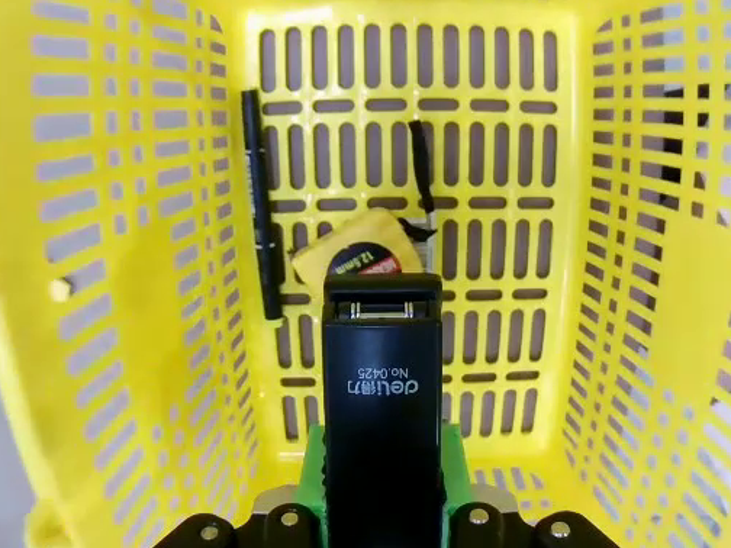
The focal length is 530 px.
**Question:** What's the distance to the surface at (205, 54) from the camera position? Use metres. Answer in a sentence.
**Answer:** Looking through the camera, the surface at (205, 54) is about 0.224m away.

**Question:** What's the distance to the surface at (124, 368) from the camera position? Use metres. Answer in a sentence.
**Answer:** Looking through the camera, the surface at (124, 368) is about 0.169m away.

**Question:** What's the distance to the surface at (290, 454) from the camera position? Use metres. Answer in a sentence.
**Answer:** Looking through the camera, the surface at (290, 454) is about 0.327m away.

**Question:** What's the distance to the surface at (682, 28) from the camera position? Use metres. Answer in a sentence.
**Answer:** Looking through the camera, the surface at (682, 28) is about 0.171m away.

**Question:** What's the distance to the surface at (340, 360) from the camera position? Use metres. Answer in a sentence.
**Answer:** Looking through the camera, the surface at (340, 360) is about 0.110m away.

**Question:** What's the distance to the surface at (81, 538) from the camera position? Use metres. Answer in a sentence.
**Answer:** Looking through the camera, the surface at (81, 538) is about 0.134m away.

